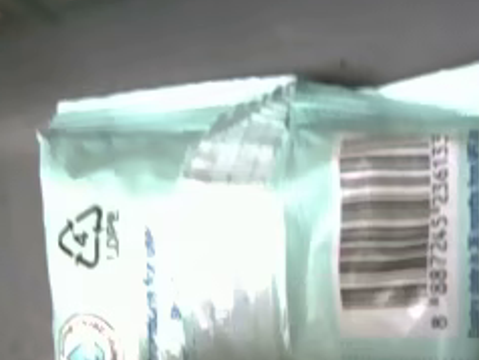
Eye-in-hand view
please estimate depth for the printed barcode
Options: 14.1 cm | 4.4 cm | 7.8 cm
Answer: 7.8 cm
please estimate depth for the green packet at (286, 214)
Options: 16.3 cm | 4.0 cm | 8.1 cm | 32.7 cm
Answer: 8.1 cm
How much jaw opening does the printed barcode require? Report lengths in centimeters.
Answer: 1.0 cm
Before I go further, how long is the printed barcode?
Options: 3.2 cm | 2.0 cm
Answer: 2.0 cm
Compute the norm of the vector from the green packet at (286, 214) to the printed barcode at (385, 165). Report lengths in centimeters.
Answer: 1.3 cm
